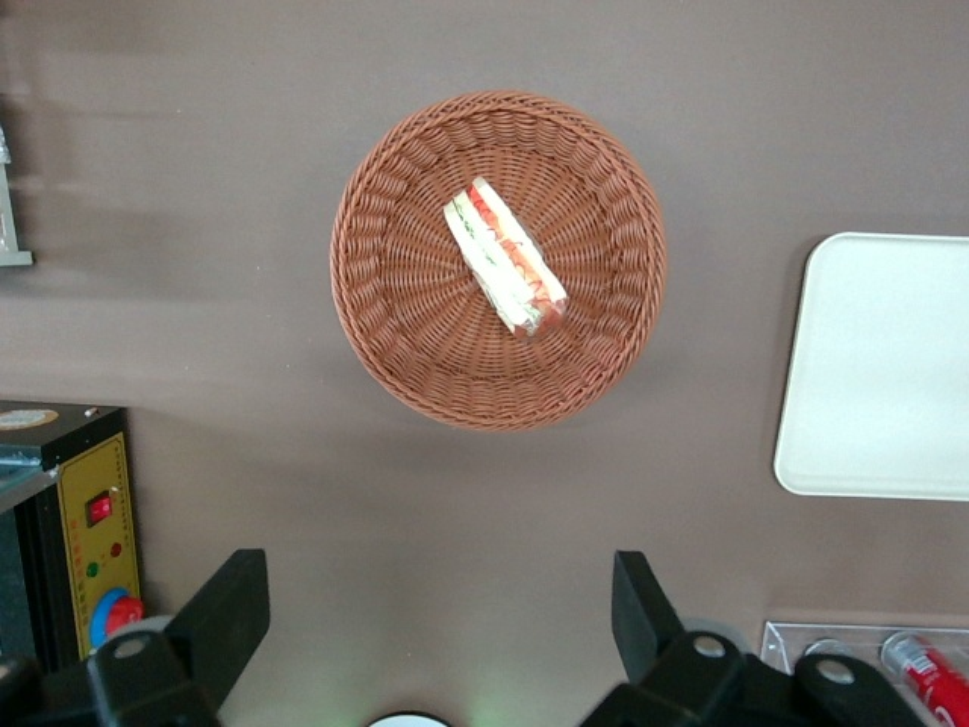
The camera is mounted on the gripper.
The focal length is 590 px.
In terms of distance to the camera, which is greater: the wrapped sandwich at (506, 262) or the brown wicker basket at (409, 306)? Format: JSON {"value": "brown wicker basket"}
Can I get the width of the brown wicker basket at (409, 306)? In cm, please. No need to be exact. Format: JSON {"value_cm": 29}
